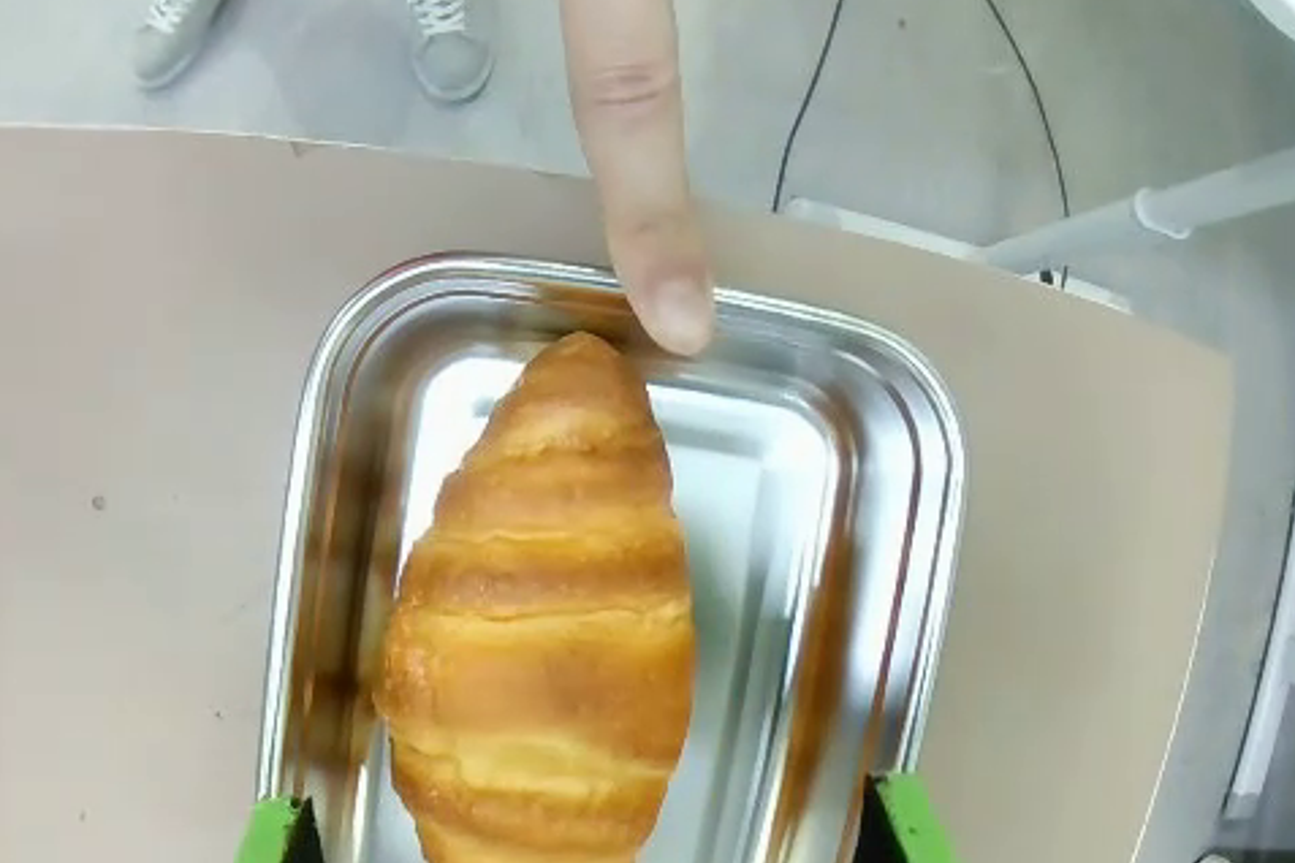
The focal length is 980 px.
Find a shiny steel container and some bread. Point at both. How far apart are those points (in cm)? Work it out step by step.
Shiny steel container: at (813, 432), depth ≈ 22.6 cm
Bread: at (533, 696), depth ≈ 18.7 cm
Gap across the image ≈ 8.6 cm
Depth gap = 22.6 − 18.7 = 3.9 cm
Straight-line distance = √(gap across the image² + depth gap²) = √(8.6² + 3.9²) = 9.4 cm
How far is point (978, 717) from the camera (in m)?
0.239
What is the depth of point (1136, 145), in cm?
106.0
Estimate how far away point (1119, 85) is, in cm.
105.2
